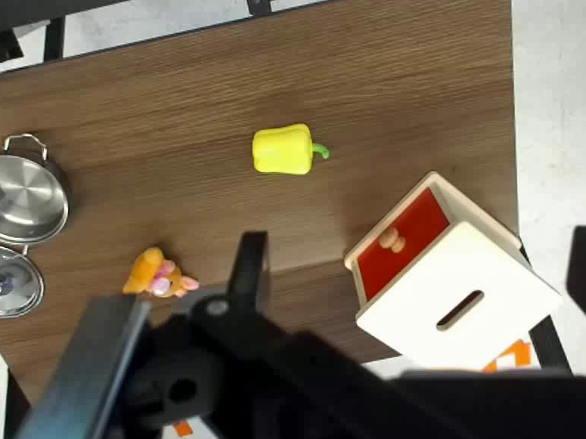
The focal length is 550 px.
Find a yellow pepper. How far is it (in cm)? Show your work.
Pixel: (283, 146)
Endpoints: (252, 149), (327, 149)
Size in the image = 327 - 252 = 75 px
True size ≈ 7.5 cm
Depth = focal length × true size / size in the image = 550 × 7.5 / 75 = 55.0 cm
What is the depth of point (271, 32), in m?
0.516
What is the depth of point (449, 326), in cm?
53.5
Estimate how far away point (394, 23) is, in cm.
51.9
